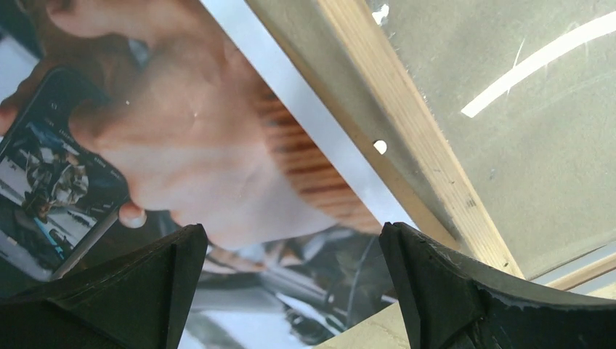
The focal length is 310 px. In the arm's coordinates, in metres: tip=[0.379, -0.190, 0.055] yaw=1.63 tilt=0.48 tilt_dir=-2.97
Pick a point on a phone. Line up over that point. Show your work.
Phone: at (62, 187)
Spot straight below the gripper: (302, 200)
Error right in the image ≈ -0.139 m
Error up in the image ≈ 0.006 m
Image right, in the arm's axes = (cos(yaw), sin(yaw)) = (cos(1.63), sin(1.63)) = (-0.059, 0.998)
Image up, in the arm's axes = (-sin(yaw), cos(yaw)) = (-0.998, -0.059)
Move = error right * image right + error up * image up = -0.139 * (-0.059, 0.998) + 0.006 * (-0.998, -0.059) = (0.002, -0.139) m
Target = tip + move = (0.379, -0.190) + (0.002, -0.139) = (0.381, -0.329) m
Distance to move = sqrt(0.002^2 + (-0.139)^2) = 0.139 m
Lined up before moving (within 0.02 m)? 0.139 >= 0.02, so no
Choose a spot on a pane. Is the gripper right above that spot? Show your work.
Pane: at (535, 142)
Spot straight below the gripper: (302, 200)
Error right in the image ≈ 0.128 m
Error up in the image ≈ 0.035 m
Image right, in the arm's axes = (cos(yaw), sin(yaw)) = (cos(1.63), sin(1.63)) = (-0.059, 0.998)
Image up, in the arm's axes = (-sin(yaw), cos(yaw)) = (-0.998, -0.059)
Move = error right * image right + error up * image up = 0.128 * (-0.059, 0.998) + 0.035 * (-0.998, -0.059) = (-0.042, 0.126) m
Target = tip + move = (0.379, -0.190) + (-0.042, 0.126) = (0.337, -0.064) m
Distance to move = sqrt((-0.042)^2 + 0.126^2) = 0.133 m
Lined up (within 0.02 m)? 0.133 >= 0.02, so no
